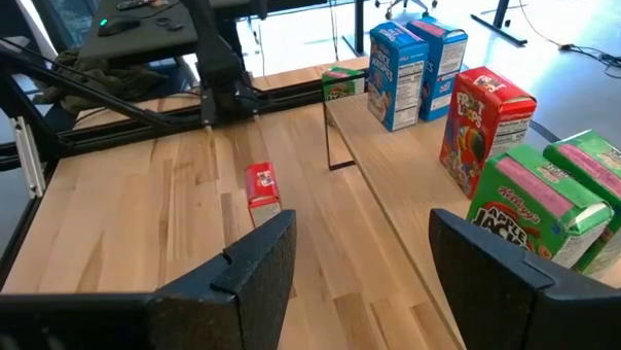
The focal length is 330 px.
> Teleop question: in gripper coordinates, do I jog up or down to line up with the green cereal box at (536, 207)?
Down
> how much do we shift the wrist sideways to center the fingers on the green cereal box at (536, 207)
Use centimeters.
Right 12.1cm
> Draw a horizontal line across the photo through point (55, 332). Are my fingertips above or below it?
Above
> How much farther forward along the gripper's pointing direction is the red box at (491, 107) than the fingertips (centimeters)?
20.5cm
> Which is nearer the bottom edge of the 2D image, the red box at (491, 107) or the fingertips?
The fingertips
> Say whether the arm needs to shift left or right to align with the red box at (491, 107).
Right
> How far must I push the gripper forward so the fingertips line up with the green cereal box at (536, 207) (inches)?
3.9in
